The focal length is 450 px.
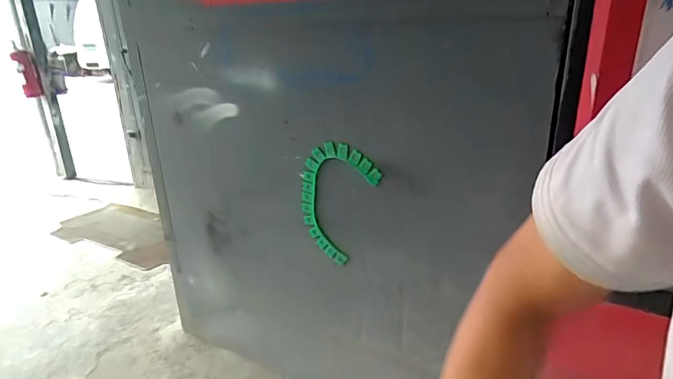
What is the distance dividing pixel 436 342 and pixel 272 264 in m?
0.60

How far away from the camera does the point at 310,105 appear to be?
1.25 metres

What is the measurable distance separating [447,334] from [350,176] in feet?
1.81

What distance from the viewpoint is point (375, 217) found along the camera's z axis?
1270 mm

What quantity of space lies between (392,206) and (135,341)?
1275 mm

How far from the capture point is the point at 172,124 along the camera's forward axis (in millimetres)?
1446

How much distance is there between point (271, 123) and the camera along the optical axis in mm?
1307

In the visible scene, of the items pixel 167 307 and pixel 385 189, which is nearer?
pixel 385 189

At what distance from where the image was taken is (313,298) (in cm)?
148.7

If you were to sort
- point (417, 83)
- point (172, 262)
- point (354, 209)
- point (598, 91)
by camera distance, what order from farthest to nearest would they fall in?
point (172, 262)
point (354, 209)
point (417, 83)
point (598, 91)

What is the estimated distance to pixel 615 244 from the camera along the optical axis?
0.27m

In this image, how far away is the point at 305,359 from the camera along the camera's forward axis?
158.0 centimetres

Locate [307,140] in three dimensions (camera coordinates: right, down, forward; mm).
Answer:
(-88, -150, 1366)

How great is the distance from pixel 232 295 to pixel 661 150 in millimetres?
1633

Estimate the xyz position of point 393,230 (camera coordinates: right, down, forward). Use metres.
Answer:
(0.163, 0.118, 1.285)

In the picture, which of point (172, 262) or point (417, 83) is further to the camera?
point (172, 262)

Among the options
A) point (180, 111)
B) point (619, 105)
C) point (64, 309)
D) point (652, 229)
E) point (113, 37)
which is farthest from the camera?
point (113, 37)

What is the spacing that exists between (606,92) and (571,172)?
2.018 ft

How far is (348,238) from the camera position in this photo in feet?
4.32

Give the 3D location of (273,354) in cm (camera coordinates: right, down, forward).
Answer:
(-23.4, 61.4, 167.5)

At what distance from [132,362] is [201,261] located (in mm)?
506

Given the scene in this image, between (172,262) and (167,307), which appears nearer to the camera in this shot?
(172,262)

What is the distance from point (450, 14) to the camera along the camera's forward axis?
100.2 cm
